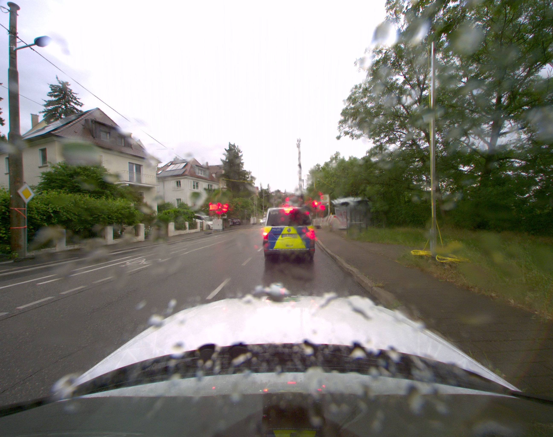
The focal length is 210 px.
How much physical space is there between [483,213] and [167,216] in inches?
892

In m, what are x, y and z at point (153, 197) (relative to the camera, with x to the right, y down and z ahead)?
(-14.77, -2.27, 24.11)

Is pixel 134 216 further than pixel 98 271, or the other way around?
pixel 134 216

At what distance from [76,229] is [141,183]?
1360 centimetres

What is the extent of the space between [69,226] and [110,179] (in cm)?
682

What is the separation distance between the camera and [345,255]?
745cm

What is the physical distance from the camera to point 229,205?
94.7 ft

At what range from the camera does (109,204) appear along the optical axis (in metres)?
12.0

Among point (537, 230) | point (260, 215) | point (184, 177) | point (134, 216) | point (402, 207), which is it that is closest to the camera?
point (537, 230)

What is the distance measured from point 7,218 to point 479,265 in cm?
1476

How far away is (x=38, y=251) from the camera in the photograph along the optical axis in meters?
8.51

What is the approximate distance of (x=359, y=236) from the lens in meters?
12.4

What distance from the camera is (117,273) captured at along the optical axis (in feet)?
19.5

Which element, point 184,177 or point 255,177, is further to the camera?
point 255,177

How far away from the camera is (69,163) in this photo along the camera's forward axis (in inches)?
552

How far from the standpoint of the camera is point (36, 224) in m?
8.74

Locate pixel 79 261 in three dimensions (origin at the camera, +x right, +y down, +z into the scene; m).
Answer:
(-7.49, 1.61, 7.70)

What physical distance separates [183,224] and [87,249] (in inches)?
370

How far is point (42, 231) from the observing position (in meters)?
8.94

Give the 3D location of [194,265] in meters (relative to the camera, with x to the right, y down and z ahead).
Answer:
(-2.83, 1.57, 6.77)

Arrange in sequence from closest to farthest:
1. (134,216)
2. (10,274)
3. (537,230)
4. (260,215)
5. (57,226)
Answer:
(10,274)
(57,226)
(537,230)
(134,216)
(260,215)

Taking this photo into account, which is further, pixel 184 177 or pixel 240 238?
pixel 184 177

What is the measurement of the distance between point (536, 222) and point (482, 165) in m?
3.95
